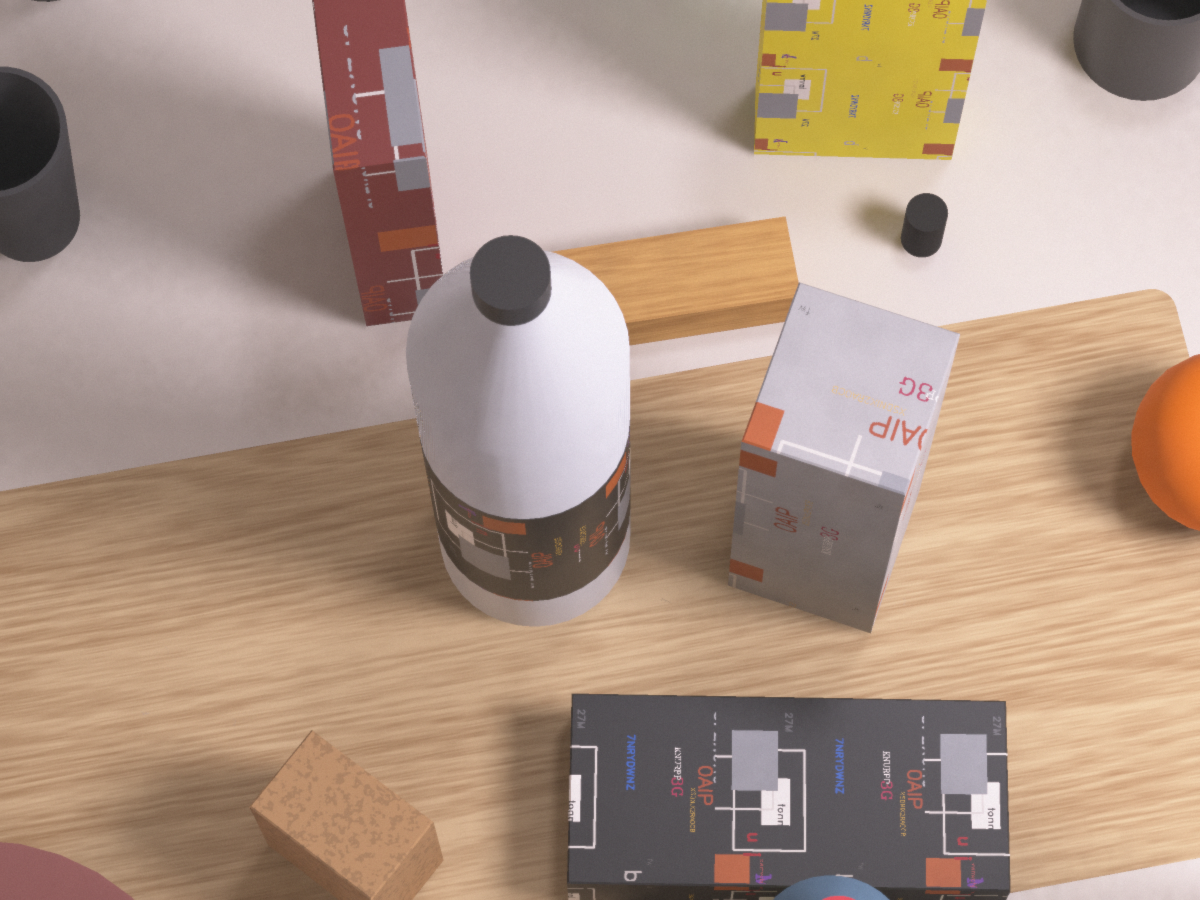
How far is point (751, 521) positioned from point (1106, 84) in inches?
12.82

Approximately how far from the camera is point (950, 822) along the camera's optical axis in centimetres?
137.3

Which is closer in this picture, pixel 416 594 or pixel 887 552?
pixel 887 552

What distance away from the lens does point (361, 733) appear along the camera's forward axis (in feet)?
4.683

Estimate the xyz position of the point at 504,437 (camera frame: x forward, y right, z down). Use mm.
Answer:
(1219, -37, -5)

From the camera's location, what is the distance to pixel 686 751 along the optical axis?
1.385 meters

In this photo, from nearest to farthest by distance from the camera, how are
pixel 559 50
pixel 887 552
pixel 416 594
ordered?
pixel 887 552 < pixel 416 594 < pixel 559 50

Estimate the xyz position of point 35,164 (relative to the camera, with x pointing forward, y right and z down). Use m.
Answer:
(1.508, -0.270, -0.136)

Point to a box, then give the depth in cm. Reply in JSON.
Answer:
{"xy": [379, 153], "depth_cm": 133.1}

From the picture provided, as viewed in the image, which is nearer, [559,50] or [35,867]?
[35,867]

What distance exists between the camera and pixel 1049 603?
1.445m

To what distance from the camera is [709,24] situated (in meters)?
1.547

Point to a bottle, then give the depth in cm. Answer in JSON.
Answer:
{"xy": [525, 430], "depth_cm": 121.6}

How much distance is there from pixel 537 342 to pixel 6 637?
1.240ft

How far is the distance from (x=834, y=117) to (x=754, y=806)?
331mm

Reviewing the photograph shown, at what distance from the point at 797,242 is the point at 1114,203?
0.154 m

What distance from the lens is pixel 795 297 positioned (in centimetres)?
128.6

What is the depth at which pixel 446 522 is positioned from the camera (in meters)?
1.357

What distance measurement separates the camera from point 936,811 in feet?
4.511
